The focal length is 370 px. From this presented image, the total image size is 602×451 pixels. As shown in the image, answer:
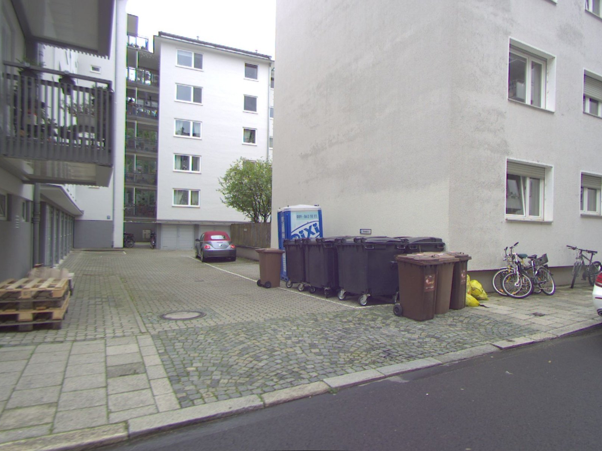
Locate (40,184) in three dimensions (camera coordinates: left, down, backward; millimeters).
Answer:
(6304, -958, -9168)

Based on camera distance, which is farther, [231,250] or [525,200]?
[231,250]

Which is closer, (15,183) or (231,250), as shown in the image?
(15,183)

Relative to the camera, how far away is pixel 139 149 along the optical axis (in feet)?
107

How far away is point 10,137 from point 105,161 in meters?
1.08

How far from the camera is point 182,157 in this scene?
35.1 m

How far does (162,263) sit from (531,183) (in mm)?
14335

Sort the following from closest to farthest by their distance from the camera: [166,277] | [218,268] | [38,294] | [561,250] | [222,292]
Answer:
[38,294], [222,292], [561,250], [166,277], [218,268]

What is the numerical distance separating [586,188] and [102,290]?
14.2 meters

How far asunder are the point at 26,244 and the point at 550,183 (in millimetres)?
13126

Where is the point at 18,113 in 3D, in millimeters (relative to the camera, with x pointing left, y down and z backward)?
(4254, -1621, -5730)

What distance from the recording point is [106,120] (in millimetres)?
5435

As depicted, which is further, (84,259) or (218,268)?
(84,259)

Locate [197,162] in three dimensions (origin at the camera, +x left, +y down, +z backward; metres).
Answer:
(8.74, -5.13, -31.60)

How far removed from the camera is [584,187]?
11418 millimetres

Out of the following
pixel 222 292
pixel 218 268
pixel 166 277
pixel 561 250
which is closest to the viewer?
pixel 222 292

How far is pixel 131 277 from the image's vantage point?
12.1 m

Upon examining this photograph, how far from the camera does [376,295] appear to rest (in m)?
8.26

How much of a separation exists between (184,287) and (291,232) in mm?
3366

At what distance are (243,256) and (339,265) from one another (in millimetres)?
12759

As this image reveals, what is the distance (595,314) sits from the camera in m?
5.71

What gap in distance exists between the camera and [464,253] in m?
8.16

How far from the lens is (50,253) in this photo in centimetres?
1370
